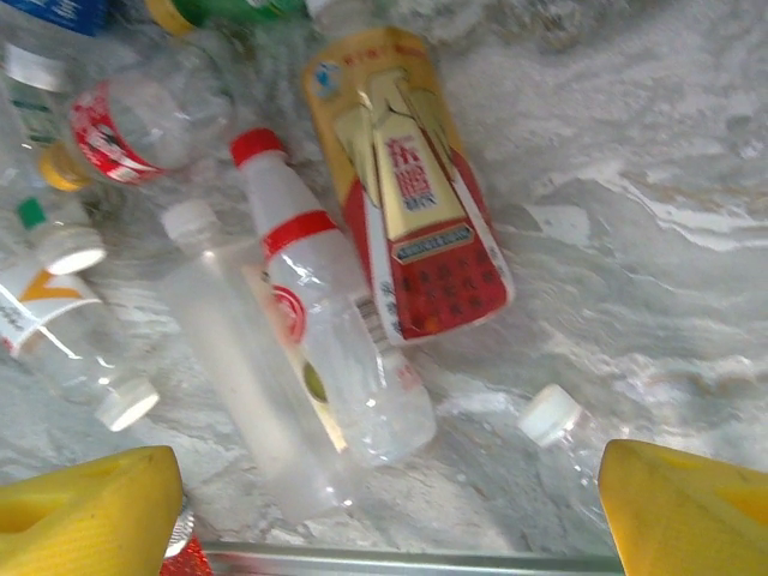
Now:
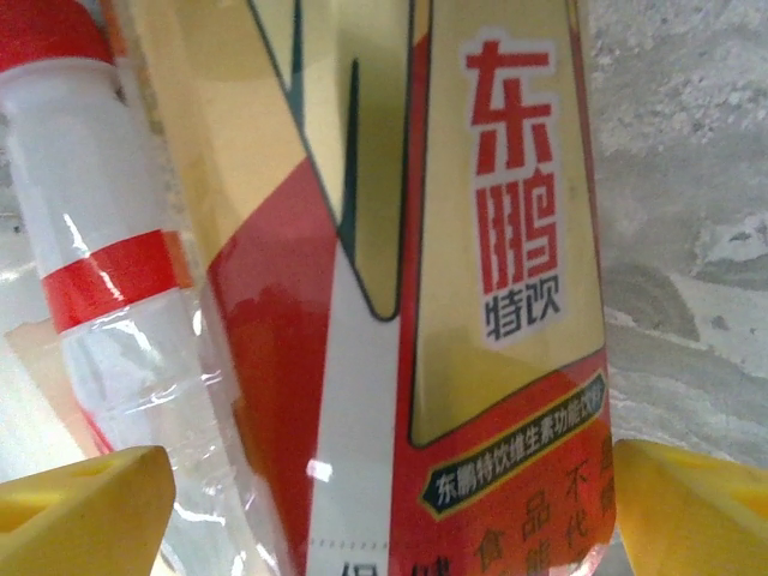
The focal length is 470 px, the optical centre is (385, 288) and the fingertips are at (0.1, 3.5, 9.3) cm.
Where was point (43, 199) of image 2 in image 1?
[263, 206]
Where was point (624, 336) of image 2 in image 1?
[514, 237]
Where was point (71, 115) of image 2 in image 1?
[271, 173]
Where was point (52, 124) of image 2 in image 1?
[266, 176]
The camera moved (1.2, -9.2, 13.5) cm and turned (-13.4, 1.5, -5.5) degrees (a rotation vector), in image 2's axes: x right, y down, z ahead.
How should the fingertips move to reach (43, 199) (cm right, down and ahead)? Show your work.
Match in image 1: (263, 206)
Lens distortion: small
With the camera's turn undone = (263, 206) rotated by (13.4, -1.5, 5.5) degrees = (255, 71)
Shift in x = 255 - 43 = 212 px
Pixels from centre = 255 - 385 = -130 px
Depth = (focal length * move right - pixels from centre * move ahead) / shift = (470 * 1.2 - (-130) * 13.5) / 212 = (564 - (-1755)) / 212 = 2319 / 212 = 10.9 cm
Right of the camera = (x - centre x) * depth / focal length = (43 - 385) * 10.9 / 470 = -7.9 cm
Down from the camera = (y - centre y) * depth / focal length = (199 - 288) * 10.9 / 470 = -2.1 cm
From the fingertips = (right, down, depth) - fingertips = (-7.9, -2.1, 10.9) - (0.1, 3.5, 9.3) = (-8.0, -5.6, 1.6) cm
Between the fingers? no
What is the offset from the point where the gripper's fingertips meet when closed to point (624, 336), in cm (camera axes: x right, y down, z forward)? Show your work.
Match in image 1: (514, 237)
Lens distortion: small
With the camera's turn undone = (514, 237) rotated by (13.4, -1.5, 5.5) degrees = (517, 135)
Shift in y = 135 - 336 = -201 px
Pixels from centre = 135 - 288 = -153 px
Depth = (focal length * move down - pixels from centre * move ahead) / shift = (470 * (-9.2) - (-153) * 13.5) / (-201) = (-4324 - (-2065.5)) / (-201) = -2258.5 / (-201) = 11.2 cm
Right of the camera = (x - centre x) * depth / focal length = (624 - 385) * 11.2 / 470 = 5.7 cm
Down from the camera = (y - centre y) * depth / focal length = (336 - 288) * 11.2 / 470 = 1.1 cm
From the fingertips = (right, down, depth) - fingertips = (5.7, 1.1, 11.2) - (0.1, 3.5, 9.3) = (5.6, -2.4, 1.9) cm
Between the fingers? no
